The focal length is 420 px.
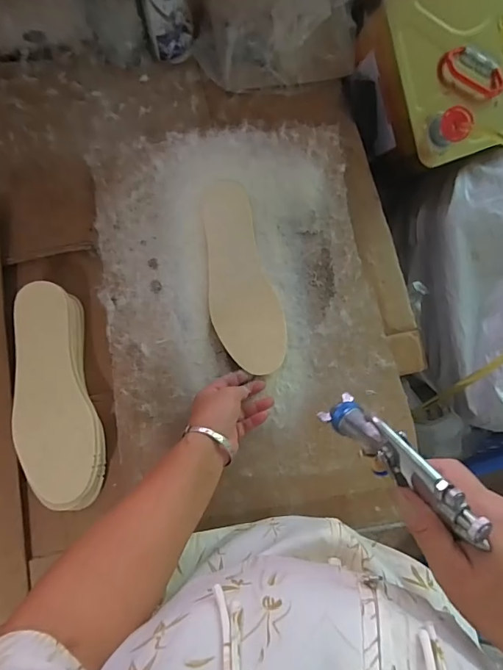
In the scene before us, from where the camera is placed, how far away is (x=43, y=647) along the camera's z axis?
0.894ft

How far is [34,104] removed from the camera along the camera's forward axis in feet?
2.140

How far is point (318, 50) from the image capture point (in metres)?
0.672

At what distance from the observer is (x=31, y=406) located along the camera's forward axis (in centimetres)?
52.6

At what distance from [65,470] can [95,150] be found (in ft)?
1.412

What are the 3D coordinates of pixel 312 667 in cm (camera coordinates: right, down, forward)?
(3.1, 16.9, 21.5)

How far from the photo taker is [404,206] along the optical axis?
2.607 feet

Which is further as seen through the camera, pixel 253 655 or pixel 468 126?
pixel 468 126

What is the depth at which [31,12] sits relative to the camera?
0.585 meters

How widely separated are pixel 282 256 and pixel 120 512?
0.377 meters

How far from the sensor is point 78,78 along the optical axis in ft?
2.194

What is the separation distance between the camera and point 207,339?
22.14 inches

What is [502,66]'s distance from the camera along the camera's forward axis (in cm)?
60.3

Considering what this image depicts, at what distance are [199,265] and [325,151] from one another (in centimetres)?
24.6

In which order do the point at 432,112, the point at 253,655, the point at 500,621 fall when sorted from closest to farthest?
the point at 253,655
the point at 500,621
the point at 432,112

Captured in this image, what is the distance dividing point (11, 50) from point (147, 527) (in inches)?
28.73

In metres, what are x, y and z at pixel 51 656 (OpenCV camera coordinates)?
(-0.127, 0.205, 0.269)

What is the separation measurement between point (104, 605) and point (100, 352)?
325mm

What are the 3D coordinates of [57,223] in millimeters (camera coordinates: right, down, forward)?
(-271, -156, 592)

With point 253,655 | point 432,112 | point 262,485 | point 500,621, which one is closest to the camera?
point 253,655

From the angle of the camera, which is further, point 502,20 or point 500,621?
point 502,20

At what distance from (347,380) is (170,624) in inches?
14.93
